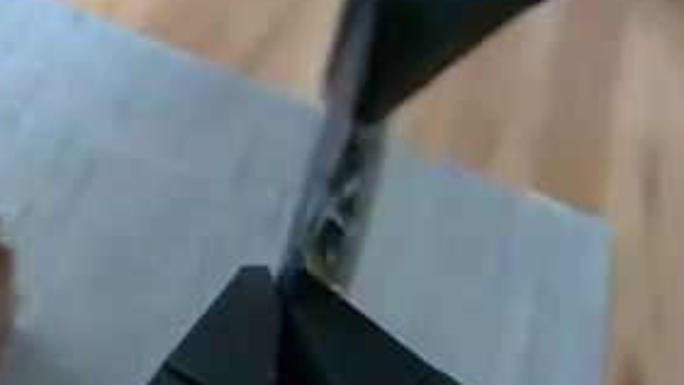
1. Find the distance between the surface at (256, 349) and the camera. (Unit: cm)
8 centimeters.
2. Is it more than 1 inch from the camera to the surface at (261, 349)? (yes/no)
Yes.
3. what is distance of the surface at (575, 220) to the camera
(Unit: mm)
329 millimeters.
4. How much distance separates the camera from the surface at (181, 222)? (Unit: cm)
26 centimeters.
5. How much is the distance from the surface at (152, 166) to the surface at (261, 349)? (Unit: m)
0.20 meters.
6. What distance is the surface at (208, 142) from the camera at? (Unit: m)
0.29 meters.
